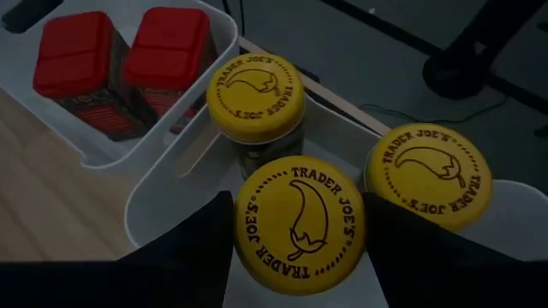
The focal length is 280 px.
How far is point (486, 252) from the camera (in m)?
0.061
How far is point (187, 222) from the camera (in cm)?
7.9
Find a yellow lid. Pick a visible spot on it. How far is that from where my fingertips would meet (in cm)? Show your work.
Where the fingertips would meet: pixel (303, 203), depth ≈ 10.9 cm
Yellow lid: pixel (255, 90), depth ≈ 13.2 cm
Forward = object depth − fingertip depth = 13.2 − 10.9 = 2.3 cm
Right of the fingertips ≈ -2.0 cm
Down from the fingertips ≈ -4.9 cm
Straight-line distance = √(forward² + right² + down²) = √(2.3² + (-2.0)² + (-4.9)²) = 5.8 cm
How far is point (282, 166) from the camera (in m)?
0.099
